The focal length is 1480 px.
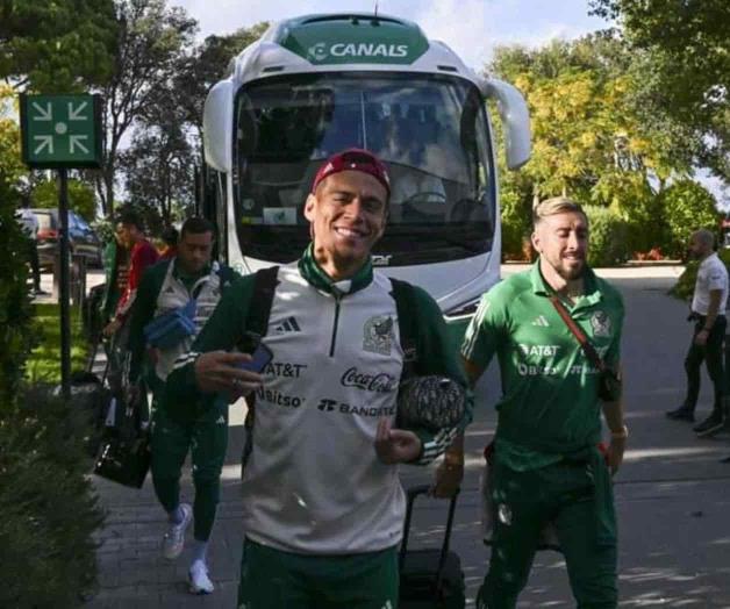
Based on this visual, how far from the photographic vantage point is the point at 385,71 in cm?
1448

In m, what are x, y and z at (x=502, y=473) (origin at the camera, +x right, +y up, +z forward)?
(0.51, -0.63, 5.48)

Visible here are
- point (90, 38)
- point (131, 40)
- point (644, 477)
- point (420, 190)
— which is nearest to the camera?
point (644, 477)

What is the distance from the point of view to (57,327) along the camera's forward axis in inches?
893

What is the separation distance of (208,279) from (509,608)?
281 cm

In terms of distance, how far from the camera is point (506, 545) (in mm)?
5457

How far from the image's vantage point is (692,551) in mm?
8109

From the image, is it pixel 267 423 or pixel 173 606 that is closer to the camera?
pixel 267 423

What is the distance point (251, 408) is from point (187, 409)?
174mm

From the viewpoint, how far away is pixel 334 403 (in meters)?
3.79

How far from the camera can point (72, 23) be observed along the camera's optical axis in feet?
160

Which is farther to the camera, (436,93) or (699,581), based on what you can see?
(436,93)

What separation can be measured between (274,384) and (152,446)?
368cm

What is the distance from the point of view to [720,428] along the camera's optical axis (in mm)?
12211

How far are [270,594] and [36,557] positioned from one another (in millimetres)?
728

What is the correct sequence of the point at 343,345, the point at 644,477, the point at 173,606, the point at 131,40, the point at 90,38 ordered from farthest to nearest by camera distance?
the point at 131,40, the point at 90,38, the point at 644,477, the point at 173,606, the point at 343,345

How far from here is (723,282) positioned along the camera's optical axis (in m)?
12.5

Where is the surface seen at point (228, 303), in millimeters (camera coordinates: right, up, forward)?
(-359, 2, 3900)

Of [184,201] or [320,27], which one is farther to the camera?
[184,201]

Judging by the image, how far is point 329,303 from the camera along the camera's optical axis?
3.84 m

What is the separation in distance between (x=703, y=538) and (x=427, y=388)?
5.10m

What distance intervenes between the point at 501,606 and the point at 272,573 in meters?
1.85

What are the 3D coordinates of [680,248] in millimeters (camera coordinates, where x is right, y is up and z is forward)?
(10849, 1938, 50969)
